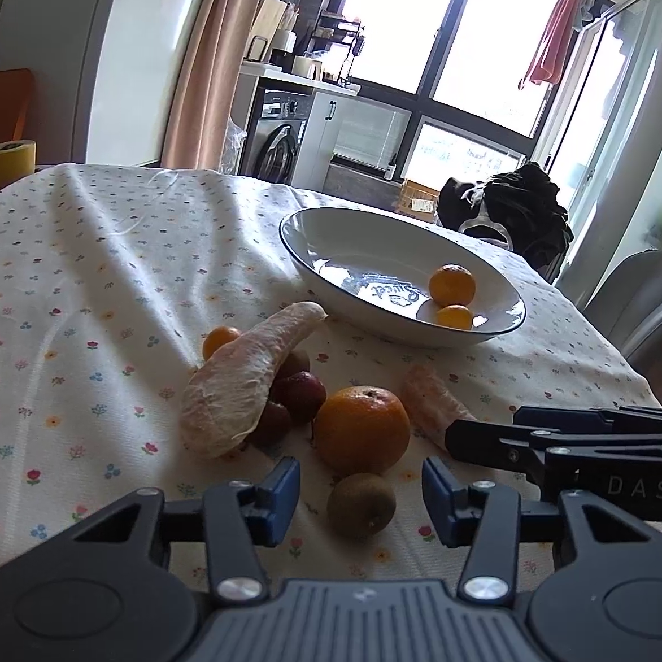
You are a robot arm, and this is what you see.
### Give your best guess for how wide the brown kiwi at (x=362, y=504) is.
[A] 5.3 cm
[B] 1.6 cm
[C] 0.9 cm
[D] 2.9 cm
[D]

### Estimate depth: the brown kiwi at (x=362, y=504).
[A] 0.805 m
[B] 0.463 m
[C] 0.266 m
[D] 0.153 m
[D]

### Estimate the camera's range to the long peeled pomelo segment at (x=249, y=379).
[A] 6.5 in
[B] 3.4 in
[A]

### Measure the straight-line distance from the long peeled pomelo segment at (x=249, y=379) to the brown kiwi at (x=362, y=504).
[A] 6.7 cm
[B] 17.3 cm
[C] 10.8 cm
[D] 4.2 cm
[A]

